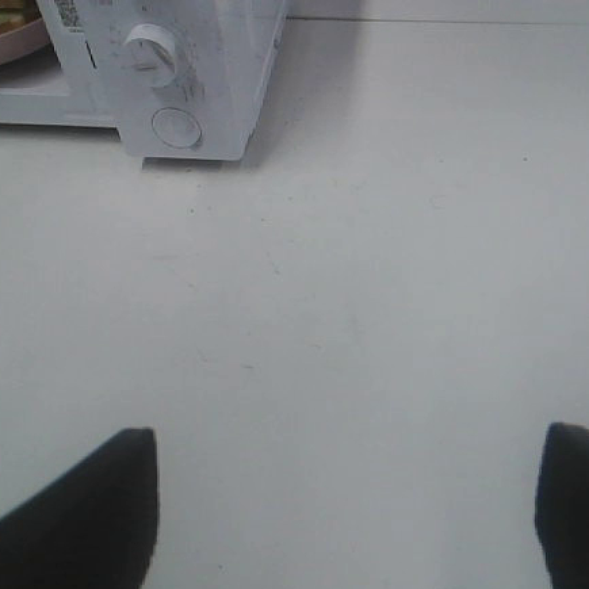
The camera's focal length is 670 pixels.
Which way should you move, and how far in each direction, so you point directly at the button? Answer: Left: 0.120 m, up: 0.012 m
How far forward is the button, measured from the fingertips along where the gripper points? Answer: 0.420 m
